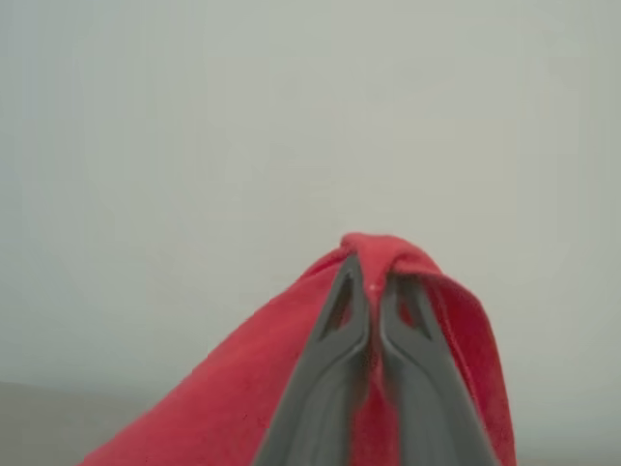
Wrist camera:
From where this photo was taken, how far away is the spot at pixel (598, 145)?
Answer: Approximately 46.5 cm
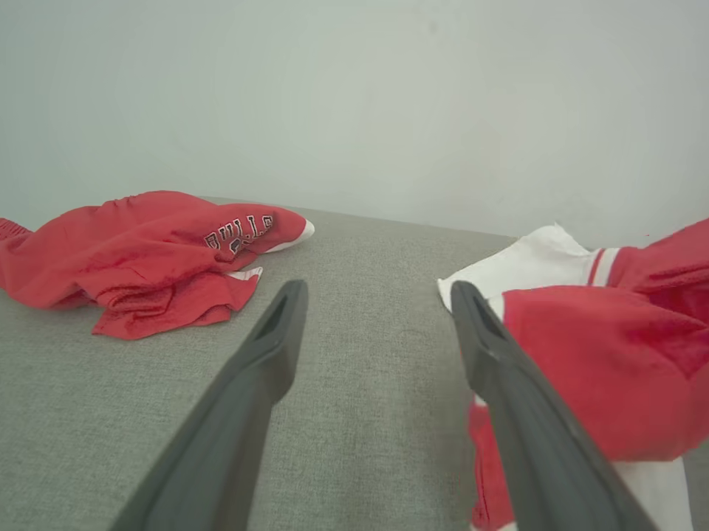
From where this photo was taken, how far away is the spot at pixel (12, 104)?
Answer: Approximately 59.0 cm
